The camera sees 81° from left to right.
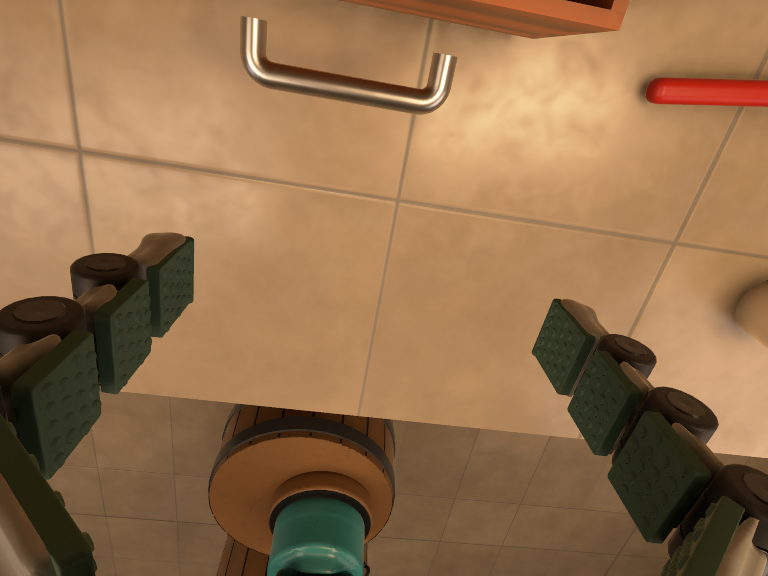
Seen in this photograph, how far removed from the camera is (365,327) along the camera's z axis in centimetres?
51.7

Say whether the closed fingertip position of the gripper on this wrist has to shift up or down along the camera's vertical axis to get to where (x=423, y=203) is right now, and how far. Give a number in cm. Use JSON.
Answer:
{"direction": "up", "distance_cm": 8.8}

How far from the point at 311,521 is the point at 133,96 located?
2.252ft

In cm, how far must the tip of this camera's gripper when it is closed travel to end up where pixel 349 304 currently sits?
35.5

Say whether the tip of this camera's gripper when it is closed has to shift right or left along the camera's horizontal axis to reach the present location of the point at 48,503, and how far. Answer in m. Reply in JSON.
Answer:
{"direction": "left", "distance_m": 0.040}

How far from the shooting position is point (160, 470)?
1.859 m

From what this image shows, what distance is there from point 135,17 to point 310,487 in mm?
733

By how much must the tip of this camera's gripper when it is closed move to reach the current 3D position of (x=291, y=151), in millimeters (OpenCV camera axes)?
(-84, -132, 276)

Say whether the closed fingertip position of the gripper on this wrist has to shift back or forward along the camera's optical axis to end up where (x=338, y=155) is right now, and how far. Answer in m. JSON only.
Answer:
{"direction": "forward", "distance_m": 0.279}

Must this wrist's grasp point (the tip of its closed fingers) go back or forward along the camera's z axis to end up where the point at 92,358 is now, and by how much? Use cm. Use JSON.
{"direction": "back", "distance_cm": 6.0}

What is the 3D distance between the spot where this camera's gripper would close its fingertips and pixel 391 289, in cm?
34.6

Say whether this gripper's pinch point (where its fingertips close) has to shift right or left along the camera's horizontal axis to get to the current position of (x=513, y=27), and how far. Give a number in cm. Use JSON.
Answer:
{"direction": "right", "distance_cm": 9.2}

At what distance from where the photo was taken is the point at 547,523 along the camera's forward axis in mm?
2095

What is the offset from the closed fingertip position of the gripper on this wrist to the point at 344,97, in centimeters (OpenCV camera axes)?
(-2.3, -12.6, 14.2)

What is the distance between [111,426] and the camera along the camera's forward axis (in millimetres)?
1743

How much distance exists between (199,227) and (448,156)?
0.257 m

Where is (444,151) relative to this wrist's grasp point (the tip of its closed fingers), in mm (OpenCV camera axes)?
(60, -133, 281)

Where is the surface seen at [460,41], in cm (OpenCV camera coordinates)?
(6.6, -21.1, 38.8)

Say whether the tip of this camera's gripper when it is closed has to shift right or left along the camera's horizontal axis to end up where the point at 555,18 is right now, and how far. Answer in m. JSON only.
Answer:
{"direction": "right", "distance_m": 0.093}

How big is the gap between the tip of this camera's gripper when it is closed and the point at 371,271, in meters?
0.336
